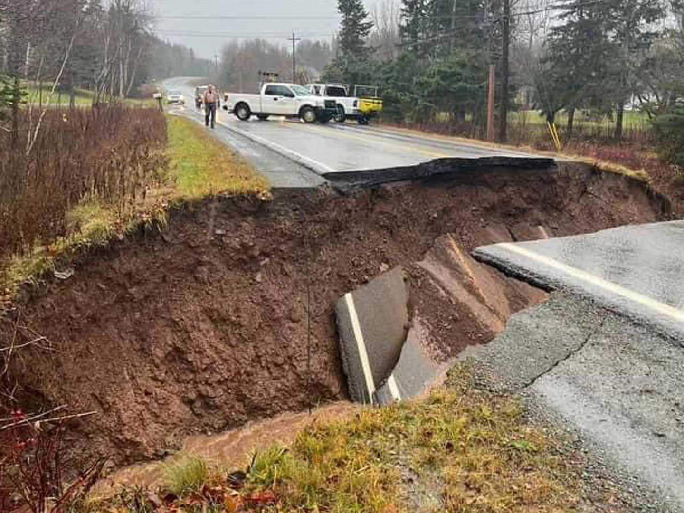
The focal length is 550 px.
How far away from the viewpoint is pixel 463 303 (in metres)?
6.21

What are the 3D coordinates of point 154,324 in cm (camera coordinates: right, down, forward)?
(-201, 74, 611)

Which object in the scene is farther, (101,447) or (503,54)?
(503,54)

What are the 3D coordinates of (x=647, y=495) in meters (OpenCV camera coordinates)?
(1.33, 1.04, 2.30)

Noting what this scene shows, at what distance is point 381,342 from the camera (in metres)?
6.09

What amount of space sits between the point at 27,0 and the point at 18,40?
2191mm

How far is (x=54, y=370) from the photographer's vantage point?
5311 millimetres

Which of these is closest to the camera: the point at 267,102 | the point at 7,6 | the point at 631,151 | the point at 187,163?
the point at 187,163

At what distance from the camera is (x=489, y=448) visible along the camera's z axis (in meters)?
2.77

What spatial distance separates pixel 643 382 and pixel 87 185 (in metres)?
7.19

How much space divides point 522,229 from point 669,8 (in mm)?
27600

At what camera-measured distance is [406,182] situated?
8.77 m

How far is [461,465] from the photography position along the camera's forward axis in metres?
2.69

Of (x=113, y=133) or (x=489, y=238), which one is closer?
(x=489, y=238)

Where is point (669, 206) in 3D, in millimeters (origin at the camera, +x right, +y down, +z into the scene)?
(7522, -1141, 12095)

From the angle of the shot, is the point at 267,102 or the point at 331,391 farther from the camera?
the point at 267,102

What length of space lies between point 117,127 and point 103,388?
43.5ft

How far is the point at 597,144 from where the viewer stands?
971 inches

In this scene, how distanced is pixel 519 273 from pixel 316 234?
10.4 feet

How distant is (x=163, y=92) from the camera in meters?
72.0

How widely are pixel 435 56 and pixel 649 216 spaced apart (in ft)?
101

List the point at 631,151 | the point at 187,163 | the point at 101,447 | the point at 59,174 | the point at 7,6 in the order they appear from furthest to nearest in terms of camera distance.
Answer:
the point at 631,151 → the point at 7,6 → the point at 187,163 → the point at 59,174 → the point at 101,447

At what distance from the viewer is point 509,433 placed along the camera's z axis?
9.39ft
